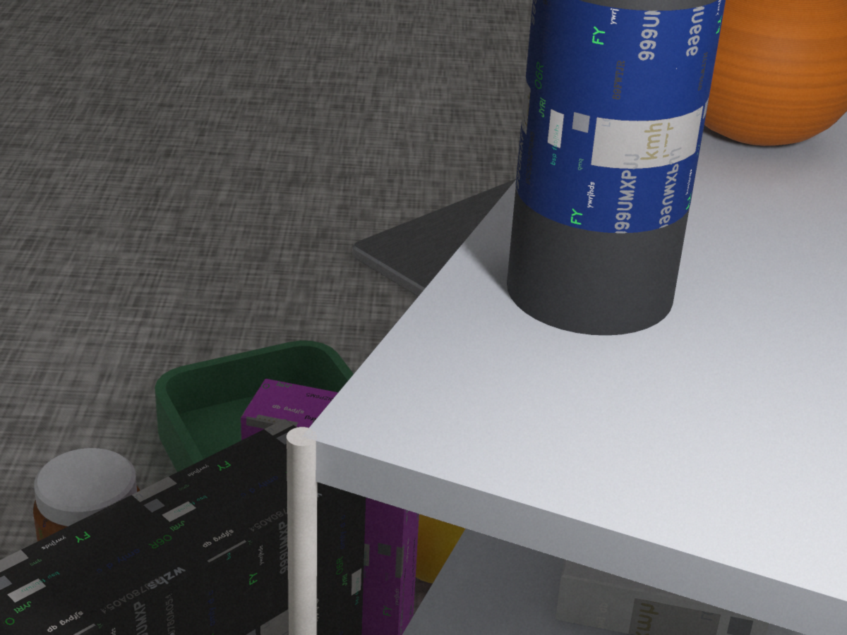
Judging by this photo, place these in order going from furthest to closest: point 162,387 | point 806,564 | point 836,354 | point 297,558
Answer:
point 162,387, point 836,354, point 297,558, point 806,564

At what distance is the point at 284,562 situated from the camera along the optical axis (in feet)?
1.970

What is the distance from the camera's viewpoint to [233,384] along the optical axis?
996 mm

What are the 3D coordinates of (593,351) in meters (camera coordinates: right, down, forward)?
(0.057, 0.011, 0.449)

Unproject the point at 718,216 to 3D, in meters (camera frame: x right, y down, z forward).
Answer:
(0.118, -0.041, 0.536)

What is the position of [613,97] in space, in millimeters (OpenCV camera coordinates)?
(58, -68, 411)

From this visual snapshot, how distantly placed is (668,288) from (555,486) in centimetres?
10.5

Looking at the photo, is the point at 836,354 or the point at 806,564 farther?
the point at 836,354

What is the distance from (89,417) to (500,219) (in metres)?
0.546

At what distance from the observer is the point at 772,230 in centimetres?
52.8

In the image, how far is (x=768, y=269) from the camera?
0.501 m

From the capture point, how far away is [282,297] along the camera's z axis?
1.137 metres

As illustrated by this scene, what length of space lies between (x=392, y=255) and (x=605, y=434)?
78.2 cm

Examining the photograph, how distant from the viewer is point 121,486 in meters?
0.755

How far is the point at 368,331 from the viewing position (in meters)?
1.097

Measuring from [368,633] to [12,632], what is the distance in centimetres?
26.1

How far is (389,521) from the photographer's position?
0.698 meters

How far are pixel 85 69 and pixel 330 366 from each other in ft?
2.306

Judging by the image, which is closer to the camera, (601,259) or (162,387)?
(601,259)

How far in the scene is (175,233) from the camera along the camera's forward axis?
48.06 inches

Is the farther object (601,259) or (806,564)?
(601,259)

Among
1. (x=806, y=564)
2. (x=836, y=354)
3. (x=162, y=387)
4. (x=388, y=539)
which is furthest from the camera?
(x=162, y=387)

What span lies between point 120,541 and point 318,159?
834 millimetres
